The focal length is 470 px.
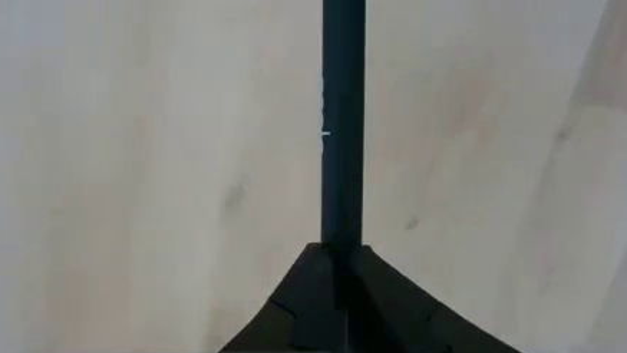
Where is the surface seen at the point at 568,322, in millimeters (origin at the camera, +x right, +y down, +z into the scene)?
(123, 70, 224)

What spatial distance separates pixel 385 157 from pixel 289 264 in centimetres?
7.4

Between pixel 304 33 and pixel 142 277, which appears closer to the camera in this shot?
pixel 304 33

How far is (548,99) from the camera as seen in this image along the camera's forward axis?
0.204 metres

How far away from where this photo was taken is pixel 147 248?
0.810 ft

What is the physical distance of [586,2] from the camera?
19.4cm

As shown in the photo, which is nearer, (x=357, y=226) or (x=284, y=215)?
(x=357, y=226)

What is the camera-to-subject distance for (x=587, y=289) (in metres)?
0.220

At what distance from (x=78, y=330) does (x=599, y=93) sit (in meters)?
0.296

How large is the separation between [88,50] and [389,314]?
215 mm

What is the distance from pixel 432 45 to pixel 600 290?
0.139 m

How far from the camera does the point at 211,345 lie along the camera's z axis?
0.255m

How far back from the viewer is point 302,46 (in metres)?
0.213

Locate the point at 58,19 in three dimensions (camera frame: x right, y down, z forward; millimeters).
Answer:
(-126, -77, 225)

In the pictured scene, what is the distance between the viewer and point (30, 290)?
0.865 feet

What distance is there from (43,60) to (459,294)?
0.783 feet

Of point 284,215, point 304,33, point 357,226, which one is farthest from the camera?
point 284,215

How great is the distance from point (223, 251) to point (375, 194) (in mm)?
85

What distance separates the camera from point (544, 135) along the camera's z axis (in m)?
0.207

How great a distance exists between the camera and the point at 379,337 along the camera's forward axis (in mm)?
72

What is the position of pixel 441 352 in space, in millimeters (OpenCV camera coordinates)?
(17, 23, 60)

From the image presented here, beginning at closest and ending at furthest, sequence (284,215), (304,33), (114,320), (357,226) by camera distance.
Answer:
(357,226) → (304,33) → (284,215) → (114,320)
